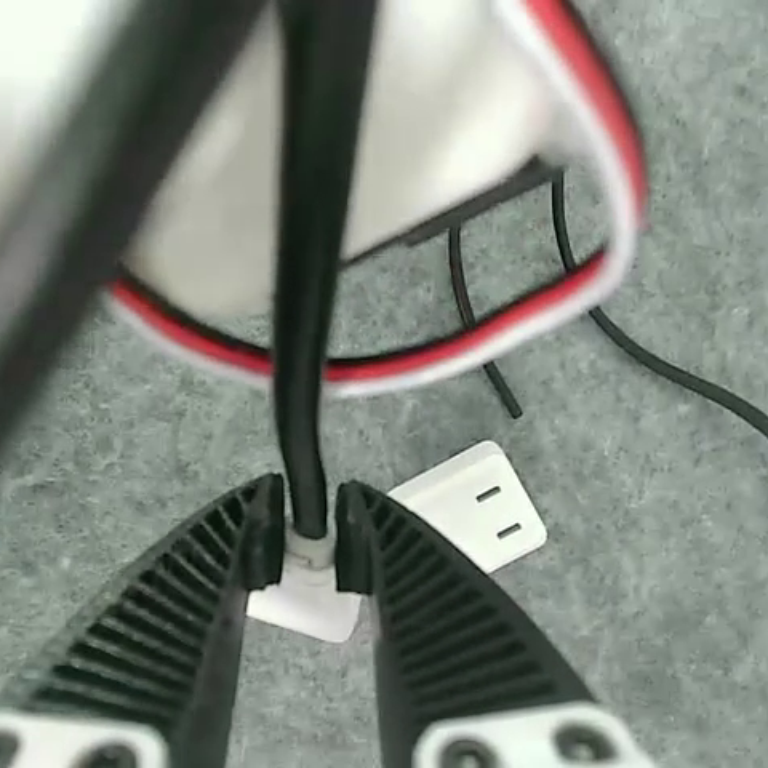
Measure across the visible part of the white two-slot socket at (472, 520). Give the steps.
True span ≈ 3.6 cm
Opposite edges: (441, 463), (499, 569)
Span in the image = √((499 − 441)² + (569 − 463)²) = 121 px
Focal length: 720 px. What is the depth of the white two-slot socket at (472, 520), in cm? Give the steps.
Depth = focal length × true span / span in the image = 720 × 3.6 / 121 = 21.4 cm
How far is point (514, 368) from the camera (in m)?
0.223
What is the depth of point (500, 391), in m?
0.221
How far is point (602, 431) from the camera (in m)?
0.228
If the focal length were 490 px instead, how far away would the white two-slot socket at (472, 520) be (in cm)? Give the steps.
Depth = focal length × true span / span in the image = 490 × 3.6 / 121 = 14.6 cm
